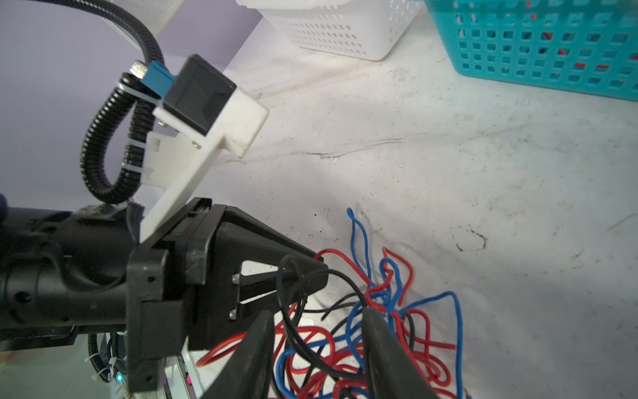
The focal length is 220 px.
**Question:** is point <309, 192> closer than 0.12 meters to the camera
**Answer:** No

**Question:** Check whether the distance from the camera to point <432, 147> exceeds 0.1 meters.
**Answer:** Yes

**Question:** Guess how far point <216, 73> is from the lens.
**Answer:** I'd say 0.112 meters.

**Question:** I'd like the distance from the camera to point <577, 125>.
**Answer:** It's about 0.170 meters away.

**Question:** Which sits in front relative to the camera, point <364, 99> or point <488, 166>?
**Answer:** Closer: point <488, 166>

**Question:** Estimate depth: point <323, 190>.
**Answer:** Approximately 0.257 meters.

**Question:** Point <577, 125> is how far from point <309, 192>?
**Answer:** roughly 0.232 meters

